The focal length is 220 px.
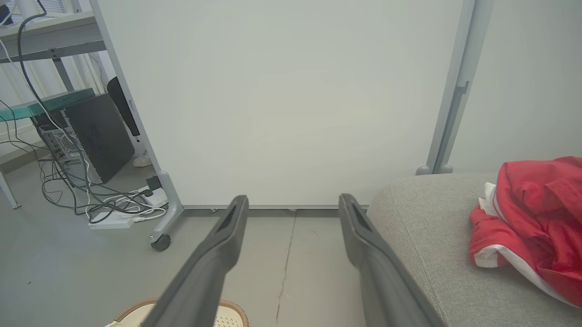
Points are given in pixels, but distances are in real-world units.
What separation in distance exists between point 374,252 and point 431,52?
714 millimetres

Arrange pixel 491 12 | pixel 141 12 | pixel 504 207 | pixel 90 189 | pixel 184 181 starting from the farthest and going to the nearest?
pixel 90 189, pixel 184 181, pixel 141 12, pixel 491 12, pixel 504 207

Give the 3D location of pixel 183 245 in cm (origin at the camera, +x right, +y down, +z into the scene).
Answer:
(-41.0, 24.4, 85.0)

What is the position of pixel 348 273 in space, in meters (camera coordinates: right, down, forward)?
(0.179, 0.284, 0.691)

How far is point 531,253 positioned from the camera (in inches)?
9.45

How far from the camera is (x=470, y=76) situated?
59.9cm

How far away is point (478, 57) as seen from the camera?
1.885ft

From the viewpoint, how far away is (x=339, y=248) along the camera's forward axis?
0.780 metres

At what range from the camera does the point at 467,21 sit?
0.538m

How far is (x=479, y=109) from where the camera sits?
2.101 ft

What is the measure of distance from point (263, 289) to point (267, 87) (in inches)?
23.72

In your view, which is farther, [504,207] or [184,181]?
[184,181]

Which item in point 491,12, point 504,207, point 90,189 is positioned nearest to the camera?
point 504,207

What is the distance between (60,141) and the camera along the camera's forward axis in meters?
1.180

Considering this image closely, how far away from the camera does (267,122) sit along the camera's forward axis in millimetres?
718

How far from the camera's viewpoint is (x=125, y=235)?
0.923 meters

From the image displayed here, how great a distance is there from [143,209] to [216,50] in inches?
32.54

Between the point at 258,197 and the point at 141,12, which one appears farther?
the point at 258,197

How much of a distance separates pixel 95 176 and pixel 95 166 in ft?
0.223

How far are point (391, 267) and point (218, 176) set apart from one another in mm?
836

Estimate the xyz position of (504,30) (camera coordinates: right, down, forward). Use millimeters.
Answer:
(542, -386, 535)

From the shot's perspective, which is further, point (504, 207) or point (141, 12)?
point (141, 12)

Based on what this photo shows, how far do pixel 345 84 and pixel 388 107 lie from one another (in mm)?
149
